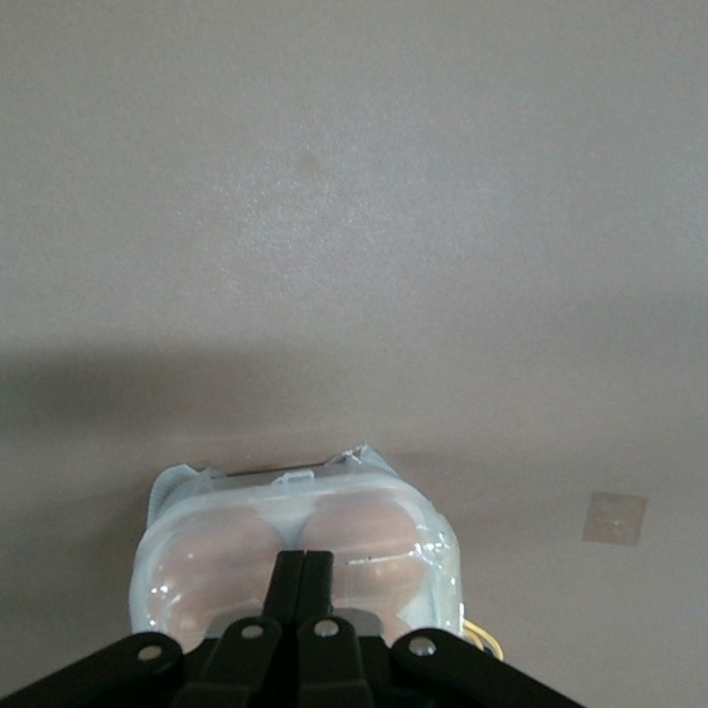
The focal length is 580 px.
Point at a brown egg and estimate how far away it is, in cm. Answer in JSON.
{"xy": [371, 535], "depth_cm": 17.8}
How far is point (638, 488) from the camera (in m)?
0.260
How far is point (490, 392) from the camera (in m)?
0.239
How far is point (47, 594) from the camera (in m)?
0.212
